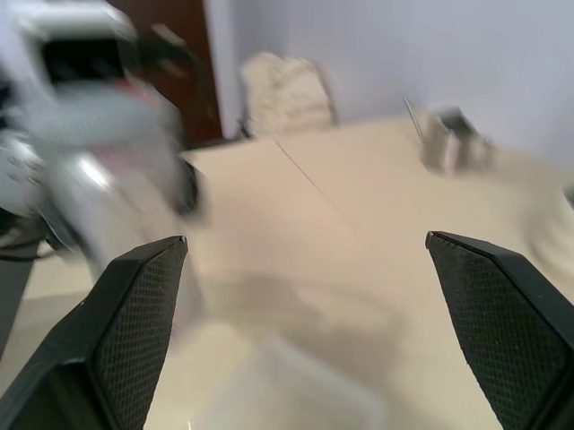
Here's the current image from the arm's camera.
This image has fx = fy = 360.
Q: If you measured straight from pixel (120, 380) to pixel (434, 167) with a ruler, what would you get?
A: About 620 millimetres, straight-line.
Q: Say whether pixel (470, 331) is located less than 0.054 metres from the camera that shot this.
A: no
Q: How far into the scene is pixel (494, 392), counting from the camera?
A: Approximately 72 millimetres.
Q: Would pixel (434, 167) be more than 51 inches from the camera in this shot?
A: no
